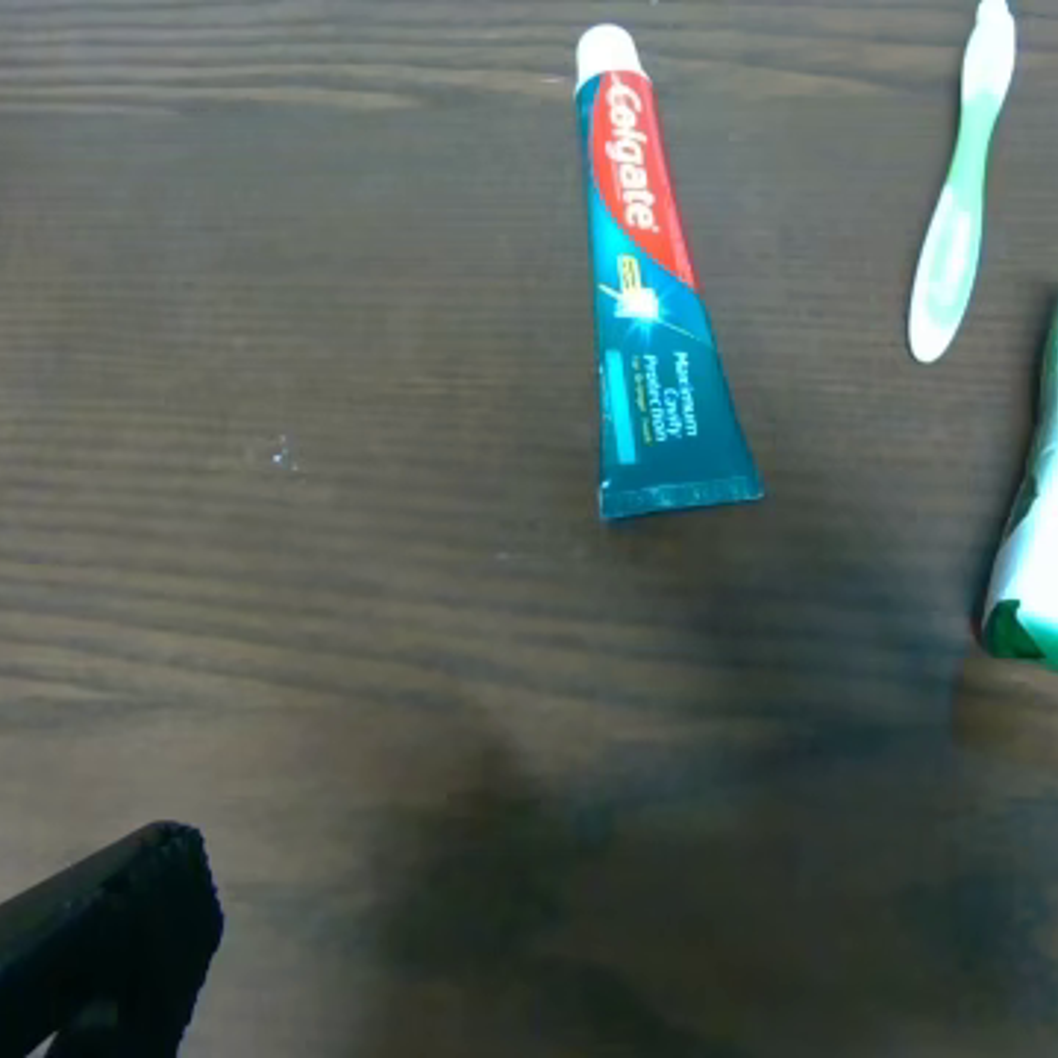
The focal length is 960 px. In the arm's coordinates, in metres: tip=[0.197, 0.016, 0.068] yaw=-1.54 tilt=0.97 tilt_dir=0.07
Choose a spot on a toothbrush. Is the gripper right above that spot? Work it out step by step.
Toothbrush: pixel (950, 248)
Where the gripper would land: (665, 953)
Error right in the picture ≈ 0.070 m
Error up in the picture ≈ 0.154 m
Picture right, in the arm's axes = (cos(yaw), sin(yaw)) = (cos(-1.54), sin(-1.54)) = (0.031, -1.000)
Picture up, in the arm's axes = (-sin(yaw), cos(yaw)) = (1.000, 0.031)
Move = error right · picture right + error up · picture up = 0.070 · (0.031, -1.000) + 0.154 · (1.000, 0.031) = (0.156, -0.065) m
Goal = tip + move = (0.197, 0.016) + (0.156, -0.065) = (0.353, -0.049) m
Distance to move = √(0.156² + (-0.065)²) = 0.169 m
Lined up (within 0.02 m)? 0.169 ≥ 0.02, so no
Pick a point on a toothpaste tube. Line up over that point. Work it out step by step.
Toothpaste tube: pixel (677, 459)
Where the gripper would land: (665, 953)
Error right in the picture ≈ 0.004 m
Error up in the picture ≈ 0.095 m
Picture right, in the arm's axes = (cos(yaw), sin(yaw)) = (cos(-1.54), sin(-1.54)) = (0.031, -1.000)
Picture up, in the arm's axes = (-sin(yaw), cos(yaw)) = (1.000, 0.031)
Move = error right · picture right + error up · picture up = 0.004 · (0.031, -1.000) + 0.095 · (1.000, 0.031) = (0.095, -0.001) m
Goal = tip + move = (0.197, 0.016) + (0.095, -0.001) = (0.292, 0.015) m
Distance to move = √(0.095² + (-0.001)²) = 0.095 m
Lined up before moving (within 0.02 m)? 0.095 ≥ 0.02, so no
